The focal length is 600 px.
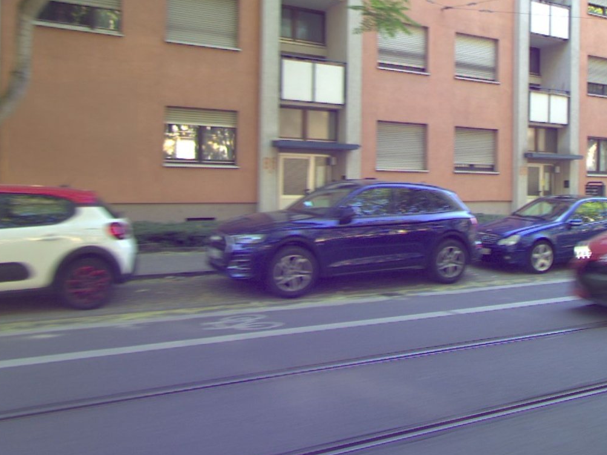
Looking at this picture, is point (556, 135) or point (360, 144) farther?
point (556, 135)

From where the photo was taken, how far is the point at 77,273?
7.93 m

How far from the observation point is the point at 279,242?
8.71 m

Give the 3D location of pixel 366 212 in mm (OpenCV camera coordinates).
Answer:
(995, -223, 9287)

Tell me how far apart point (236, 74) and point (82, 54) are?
354cm

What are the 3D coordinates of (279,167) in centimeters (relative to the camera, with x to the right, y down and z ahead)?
(-61, -157, 1646)

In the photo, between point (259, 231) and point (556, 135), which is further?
point (556, 135)

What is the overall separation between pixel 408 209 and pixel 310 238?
1.81 metres

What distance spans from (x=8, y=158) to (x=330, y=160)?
771cm

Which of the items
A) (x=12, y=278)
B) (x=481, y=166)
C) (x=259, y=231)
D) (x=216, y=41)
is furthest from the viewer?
(x=481, y=166)

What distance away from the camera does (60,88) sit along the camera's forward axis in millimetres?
13936

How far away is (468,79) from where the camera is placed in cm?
1831

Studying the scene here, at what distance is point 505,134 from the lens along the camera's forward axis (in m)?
19.0

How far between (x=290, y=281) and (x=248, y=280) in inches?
41.0

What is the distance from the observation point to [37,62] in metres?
13.7

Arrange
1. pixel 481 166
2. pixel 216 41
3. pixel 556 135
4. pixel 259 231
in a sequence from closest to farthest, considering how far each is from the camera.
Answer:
pixel 259 231 < pixel 216 41 < pixel 481 166 < pixel 556 135

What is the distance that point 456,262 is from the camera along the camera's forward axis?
391 inches

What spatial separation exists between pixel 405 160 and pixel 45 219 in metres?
11.8

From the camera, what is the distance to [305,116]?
656 inches

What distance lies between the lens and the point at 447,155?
18.2 meters

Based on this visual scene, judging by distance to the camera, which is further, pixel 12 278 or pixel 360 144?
pixel 360 144

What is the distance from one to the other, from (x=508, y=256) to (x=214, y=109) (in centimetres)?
843

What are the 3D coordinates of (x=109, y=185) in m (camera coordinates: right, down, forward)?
(-4.44, -0.96, 14.54)
